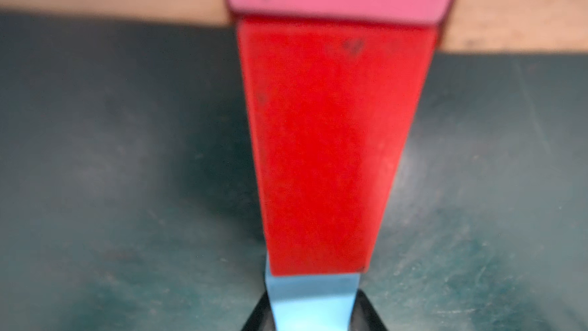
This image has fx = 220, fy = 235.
how much do we shift the wrist sideways to center the fingers on the light blue block at 311,300
In centimeters, please.
left by 0.1
Tell the distance of the fingers tips to the red block at 311,180. In centimeters, please. Just the number.
7.0
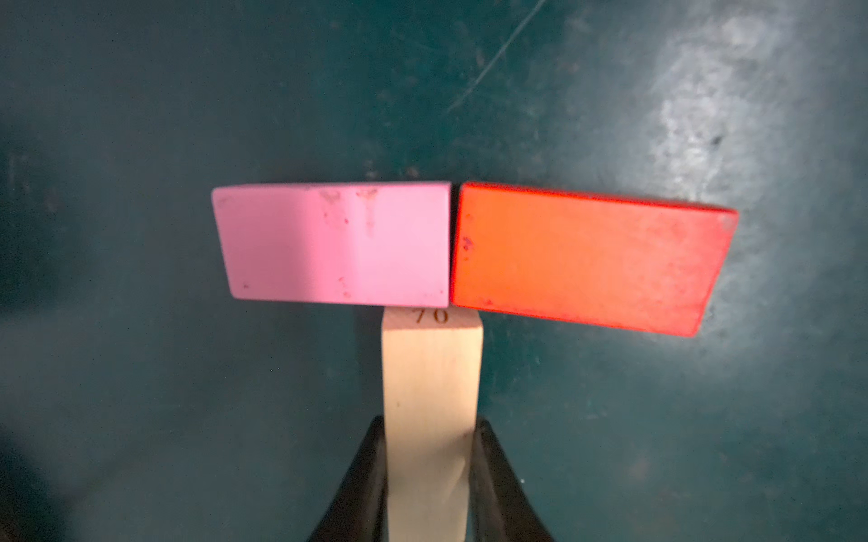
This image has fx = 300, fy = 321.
how much do we shift the wrist sideways to center the fingers on the pink block
In centimeters, please.
left by 2.6
